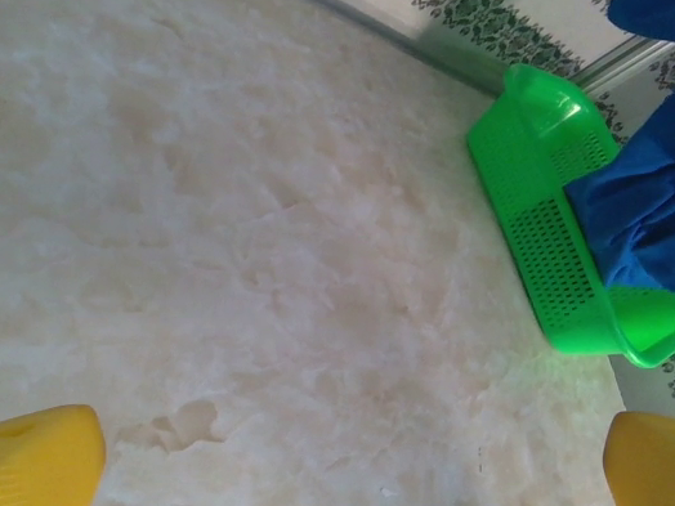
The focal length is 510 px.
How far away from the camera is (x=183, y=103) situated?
39.1 centimetres

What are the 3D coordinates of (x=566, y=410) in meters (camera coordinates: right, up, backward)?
(0.256, -0.176, -0.558)

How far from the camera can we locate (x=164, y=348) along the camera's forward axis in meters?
0.311

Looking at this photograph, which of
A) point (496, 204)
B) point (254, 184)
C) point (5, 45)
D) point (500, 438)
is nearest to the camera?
point (5, 45)

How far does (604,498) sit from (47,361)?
22.16 inches

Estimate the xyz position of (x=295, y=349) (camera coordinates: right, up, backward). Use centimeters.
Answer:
(-3.0, -7.0, -36.9)

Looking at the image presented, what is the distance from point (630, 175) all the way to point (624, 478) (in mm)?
441

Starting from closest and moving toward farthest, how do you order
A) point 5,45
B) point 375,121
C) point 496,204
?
point 5,45 → point 375,121 → point 496,204

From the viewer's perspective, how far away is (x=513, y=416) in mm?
496

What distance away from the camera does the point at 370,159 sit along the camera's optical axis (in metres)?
0.509

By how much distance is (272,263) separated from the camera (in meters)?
0.386

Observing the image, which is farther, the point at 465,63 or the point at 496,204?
the point at 465,63

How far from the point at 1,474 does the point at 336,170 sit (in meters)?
0.418

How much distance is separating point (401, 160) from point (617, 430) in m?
0.473

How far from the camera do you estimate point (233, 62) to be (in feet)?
1.448

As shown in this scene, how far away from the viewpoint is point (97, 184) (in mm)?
324

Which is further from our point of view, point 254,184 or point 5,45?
point 254,184

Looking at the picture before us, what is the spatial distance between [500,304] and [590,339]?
10.0cm

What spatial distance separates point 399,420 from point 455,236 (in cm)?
22.6

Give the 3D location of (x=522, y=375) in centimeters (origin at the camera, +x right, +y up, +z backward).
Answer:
(19.7, -13.0, -53.3)

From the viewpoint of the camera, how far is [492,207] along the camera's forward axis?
626 millimetres

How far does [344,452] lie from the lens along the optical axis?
0.362 m
